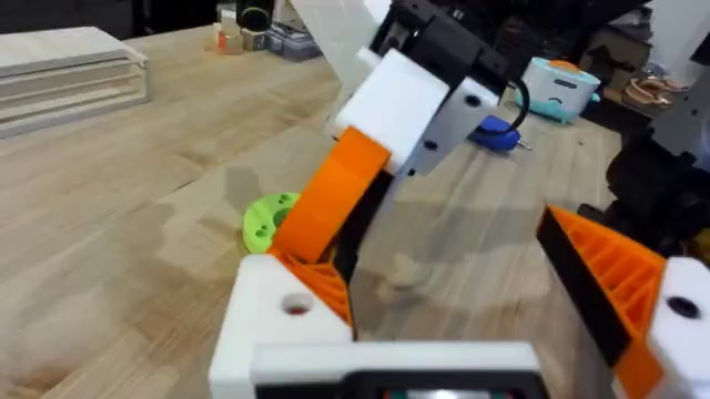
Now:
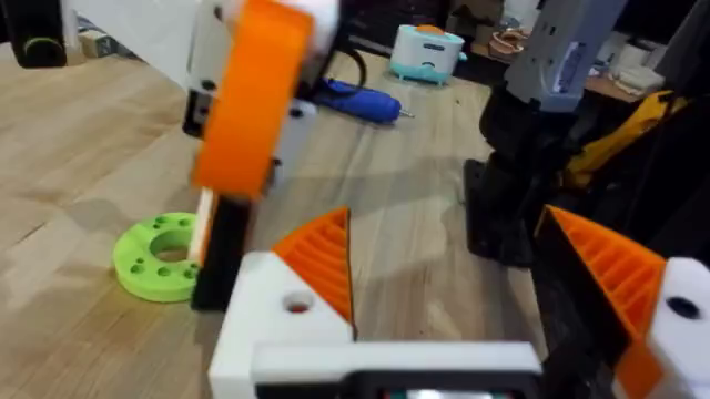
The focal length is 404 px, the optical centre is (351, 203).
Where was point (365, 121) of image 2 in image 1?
[480, 146]
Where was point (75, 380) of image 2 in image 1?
[200, 312]
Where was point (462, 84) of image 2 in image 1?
[588, 126]
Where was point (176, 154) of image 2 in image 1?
[304, 144]
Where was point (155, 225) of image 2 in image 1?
[280, 200]
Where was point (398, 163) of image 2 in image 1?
[507, 192]
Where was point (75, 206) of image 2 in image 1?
[219, 171]
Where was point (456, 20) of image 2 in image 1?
[591, 60]
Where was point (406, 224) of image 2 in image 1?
[506, 253]
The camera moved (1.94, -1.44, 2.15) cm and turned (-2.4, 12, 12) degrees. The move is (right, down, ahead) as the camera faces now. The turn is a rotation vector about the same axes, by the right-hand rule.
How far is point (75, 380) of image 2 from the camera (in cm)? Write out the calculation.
Match in image 1: (200, 312)
Lens distortion: small
Without the rotation = (200, 312) rotated by (2.4, -12, -12) degrees = (125, 345)
Shift in x = 125 − 75 = 50 px
Pixels from centre = 125 − 351 = -226 px
Depth = (focal length × move right − pixels from centre × move ahead) / shift = (404 × 1.94 − (-226) × 2.15) / 50 = (783.76 − (-485.9)) / 50 = 1269.66 / 50 = 25.4 cm
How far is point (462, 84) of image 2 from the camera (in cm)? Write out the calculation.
Match in image 1: (588, 126)
Lens distortion: small
Without the rotation = (588, 126) rotated by (2.4, -12, -12) degrees = (467, 80)
Shift in x = 467 − 462 = 5 px, too small to triangulate
Depth by eye ≈ 87.4 cm
